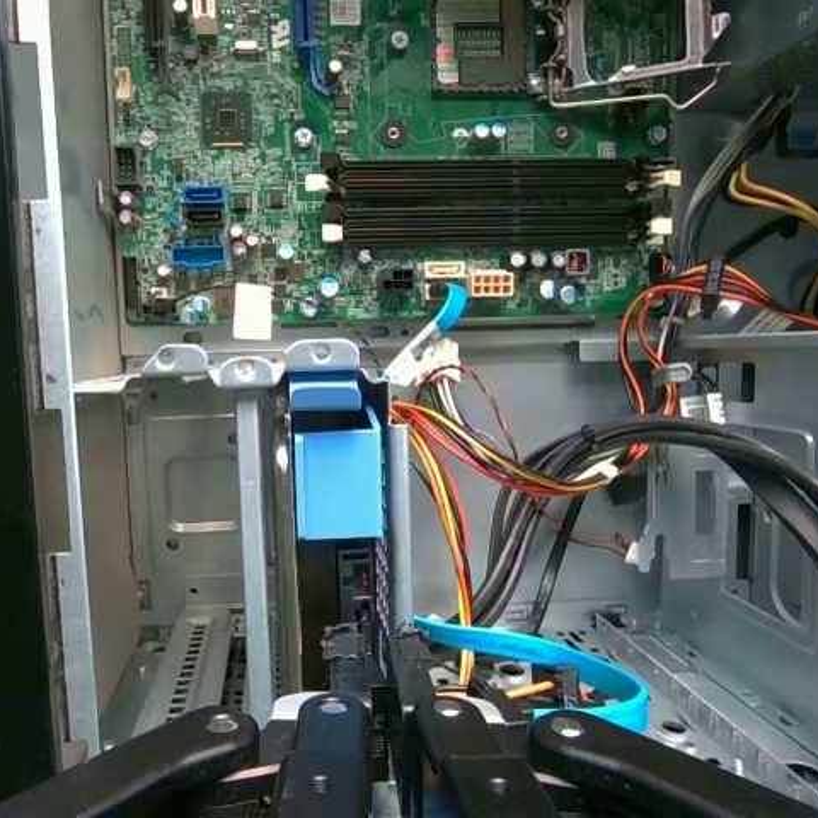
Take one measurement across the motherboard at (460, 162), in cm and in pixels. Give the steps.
Physical span ≈ 24.0 cm
Endpoints: (115, 162), (672, 162)
Span in the image = 672 - 115 = 557 px
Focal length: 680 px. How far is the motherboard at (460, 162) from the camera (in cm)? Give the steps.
Distance from the camera = focal length · physical span / span in the image = 680 · 24.0 / 557 = 29.3 cm
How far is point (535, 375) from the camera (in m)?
0.323
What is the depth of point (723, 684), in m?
0.270
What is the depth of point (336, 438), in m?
0.163
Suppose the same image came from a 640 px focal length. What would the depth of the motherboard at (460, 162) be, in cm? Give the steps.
Distance from the camera = focal length · physical span / span in the image = 640 · 24.0 / 557 = 27.6 cm
